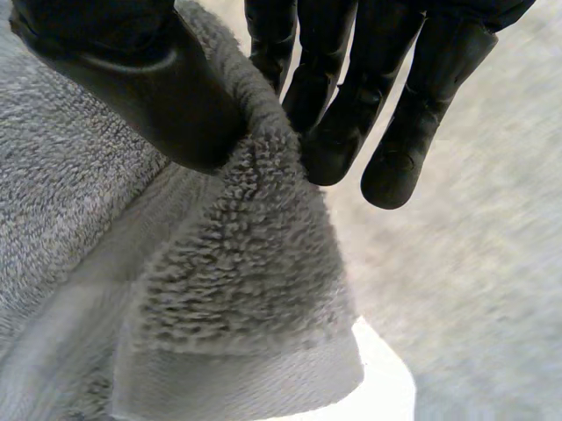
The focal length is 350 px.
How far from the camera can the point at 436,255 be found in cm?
64.6

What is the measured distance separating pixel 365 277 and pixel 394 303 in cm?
7.5

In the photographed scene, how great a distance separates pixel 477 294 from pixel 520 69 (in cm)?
38.8

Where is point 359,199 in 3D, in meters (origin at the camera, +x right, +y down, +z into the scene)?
(0.162, -0.016, 0.689)

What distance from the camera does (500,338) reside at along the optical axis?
0.623 metres

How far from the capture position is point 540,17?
1.716ft

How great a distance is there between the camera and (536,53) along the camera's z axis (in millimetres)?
533

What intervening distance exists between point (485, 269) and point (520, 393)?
238 millimetres

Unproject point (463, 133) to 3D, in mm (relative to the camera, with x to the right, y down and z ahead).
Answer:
(320, -128, 593)

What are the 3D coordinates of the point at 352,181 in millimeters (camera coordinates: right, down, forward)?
(148, -53, 688)

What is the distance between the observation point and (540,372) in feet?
1.988

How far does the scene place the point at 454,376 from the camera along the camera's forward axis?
2.195 feet

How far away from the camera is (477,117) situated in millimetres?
580

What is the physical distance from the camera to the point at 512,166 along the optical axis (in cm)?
57.1

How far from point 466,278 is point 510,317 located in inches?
3.85

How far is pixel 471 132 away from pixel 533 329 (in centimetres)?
36.0

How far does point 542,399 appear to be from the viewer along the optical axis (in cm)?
61.2

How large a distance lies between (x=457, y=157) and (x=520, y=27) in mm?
214
